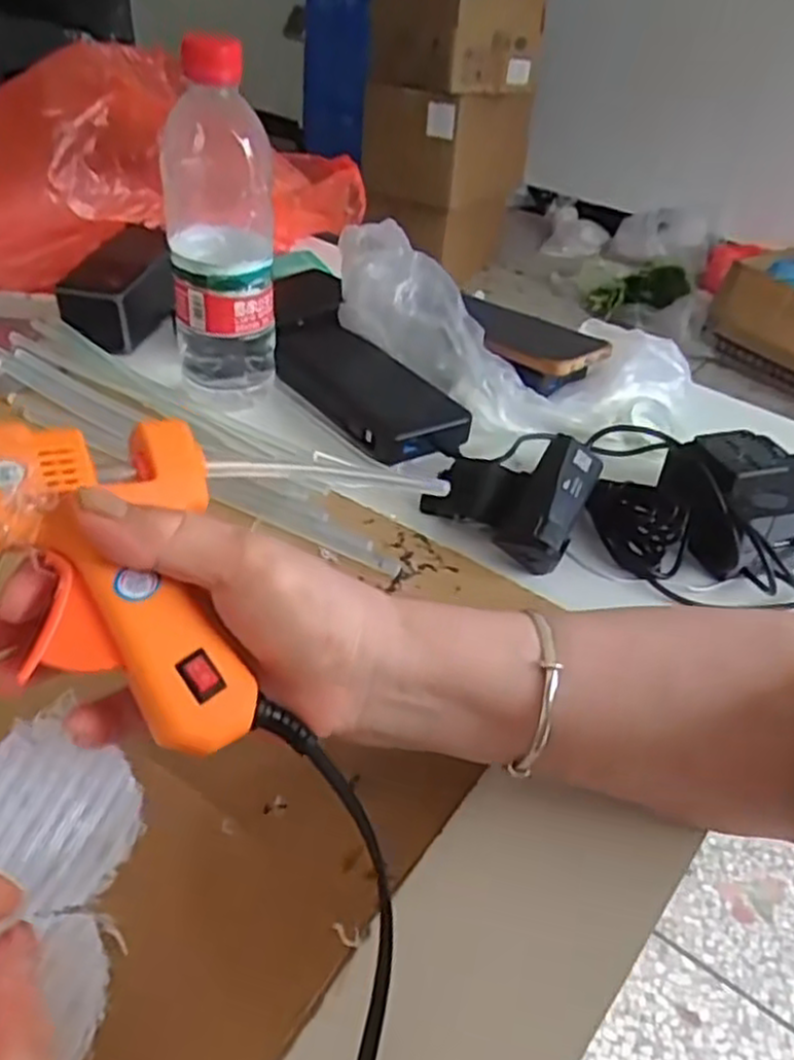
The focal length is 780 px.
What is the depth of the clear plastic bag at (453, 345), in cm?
55.6
